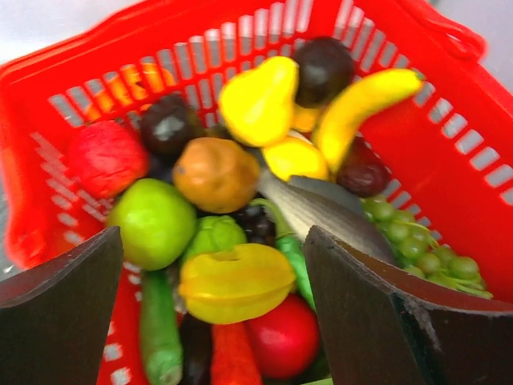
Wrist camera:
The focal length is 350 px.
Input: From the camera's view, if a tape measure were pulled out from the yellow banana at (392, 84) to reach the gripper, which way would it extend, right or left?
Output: Left.
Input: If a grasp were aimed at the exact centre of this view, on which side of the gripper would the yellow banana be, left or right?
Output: Right.
